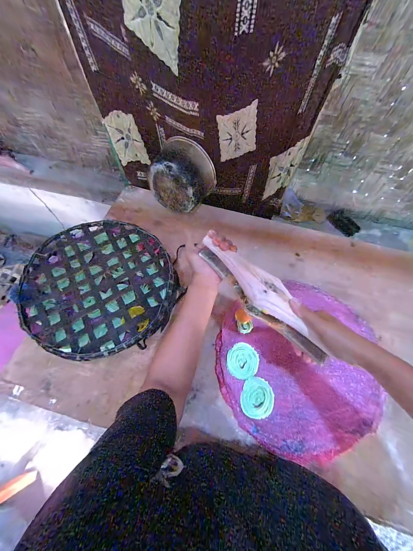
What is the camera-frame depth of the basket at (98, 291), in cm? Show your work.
Edges: (13, 293), (184, 293)
Real span across the view ≈ 43.0 cm
Span in pixels = 184 − 13 = 171 px
Focal length ≈ 210 px
Distance from the camera = focal length × real span ÷ span in pixels = 210 × 43.0 ÷ 171 = 52.8 cm
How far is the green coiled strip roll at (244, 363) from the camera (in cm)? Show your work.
Edges: (242, 342), (242, 380)
Real span across the view ≈ 8.6 cm
Span in pixels = 380 − 342 = 38 px
Distance from the camera = focal length × real span ÷ span in pixels = 210 × 8.6 ÷ 38 = 47.5 cm
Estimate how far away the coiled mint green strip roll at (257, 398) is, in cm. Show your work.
Edges: (257, 376), (257, 420)
Real span across the view ≈ 9.2 cm
Span in pixels = 420 − 376 = 44 px
Distance from the camera = focal length × real span ÷ span in pixels = 210 × 9.2 ÷ 44 = 43.9 cm
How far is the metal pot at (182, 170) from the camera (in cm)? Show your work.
Edges: (181, 136), (181, 213)
Real span across the view ≈ 22.9 cm
Span in pixels = 213 − 136 = 77 px
Distance from the camera = focal length × real span ÷ span in pixels = 210 × 22.9 ÷ 77 = 62.5 cm
